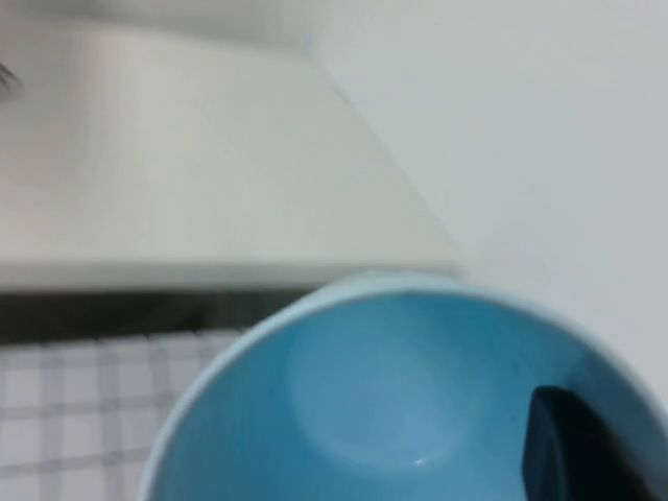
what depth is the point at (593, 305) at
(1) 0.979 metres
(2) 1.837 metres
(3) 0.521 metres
3
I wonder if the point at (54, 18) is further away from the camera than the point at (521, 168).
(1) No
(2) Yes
2
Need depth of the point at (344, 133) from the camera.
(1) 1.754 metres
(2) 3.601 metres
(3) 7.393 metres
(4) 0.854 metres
4
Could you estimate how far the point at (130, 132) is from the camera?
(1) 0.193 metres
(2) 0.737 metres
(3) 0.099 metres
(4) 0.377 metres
2
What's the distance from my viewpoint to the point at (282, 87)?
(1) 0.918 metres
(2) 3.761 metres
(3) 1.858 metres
1
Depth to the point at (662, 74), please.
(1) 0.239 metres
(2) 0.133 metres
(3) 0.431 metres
3
